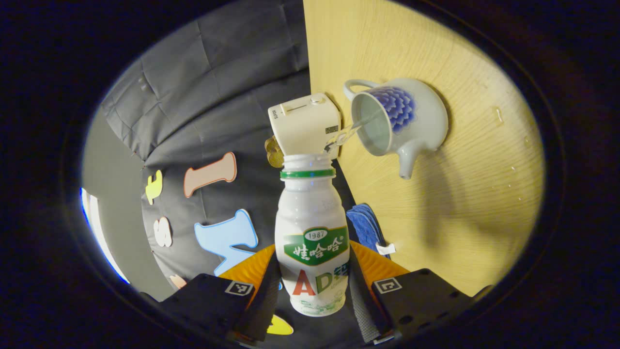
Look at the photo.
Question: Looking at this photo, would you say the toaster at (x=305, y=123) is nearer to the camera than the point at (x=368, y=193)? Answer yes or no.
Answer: yes

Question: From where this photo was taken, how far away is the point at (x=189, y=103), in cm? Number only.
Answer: 42.8

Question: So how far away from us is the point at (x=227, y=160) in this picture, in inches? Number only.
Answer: 20.4

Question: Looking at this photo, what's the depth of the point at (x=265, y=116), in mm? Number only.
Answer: 481

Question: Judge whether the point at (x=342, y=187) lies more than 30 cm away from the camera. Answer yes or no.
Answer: yes

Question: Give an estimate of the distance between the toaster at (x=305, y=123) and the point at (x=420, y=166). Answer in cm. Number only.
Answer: 24.4

